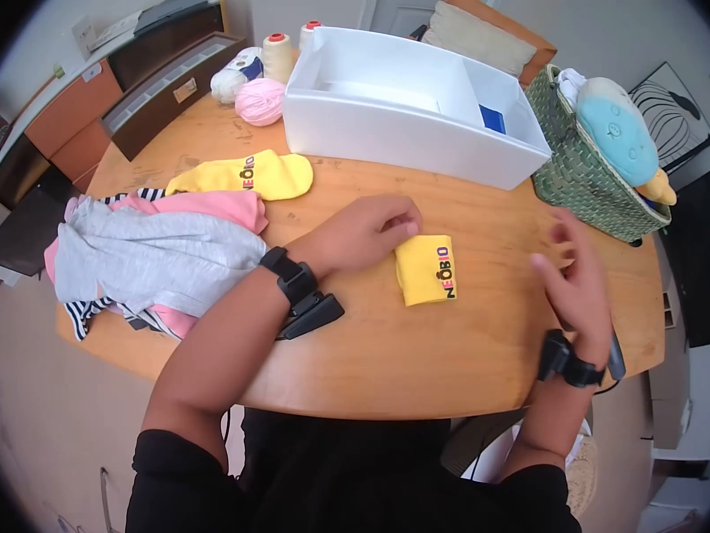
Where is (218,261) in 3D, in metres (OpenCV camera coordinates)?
(-0.141, -0.005, 0.258)

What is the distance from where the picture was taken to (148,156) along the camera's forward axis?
0.343 metres

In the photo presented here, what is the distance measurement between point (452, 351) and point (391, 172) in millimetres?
265

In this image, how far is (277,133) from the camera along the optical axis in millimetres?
380

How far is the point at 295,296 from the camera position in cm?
26.7

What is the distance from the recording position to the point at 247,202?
0.990 ft

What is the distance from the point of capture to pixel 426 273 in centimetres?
32.8

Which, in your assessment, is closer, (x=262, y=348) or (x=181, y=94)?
(x=262, y=348)

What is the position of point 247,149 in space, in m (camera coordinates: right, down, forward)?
(-0.164, -0.177, 0.365)

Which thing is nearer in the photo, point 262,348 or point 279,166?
point 262,348

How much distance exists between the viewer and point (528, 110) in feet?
1.069

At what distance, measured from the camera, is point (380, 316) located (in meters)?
0.327

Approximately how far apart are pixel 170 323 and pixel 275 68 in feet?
1.354

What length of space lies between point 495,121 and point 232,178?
1.381 ft

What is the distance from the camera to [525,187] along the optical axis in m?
0.423

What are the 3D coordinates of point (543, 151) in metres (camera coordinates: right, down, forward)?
(0.270, -0.168, 0.300)

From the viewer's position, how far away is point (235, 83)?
34.4cm

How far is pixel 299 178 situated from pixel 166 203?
179mm

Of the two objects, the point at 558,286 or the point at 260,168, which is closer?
the point at 558,286

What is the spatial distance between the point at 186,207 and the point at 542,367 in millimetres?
481

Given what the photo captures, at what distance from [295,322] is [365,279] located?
10.6cm
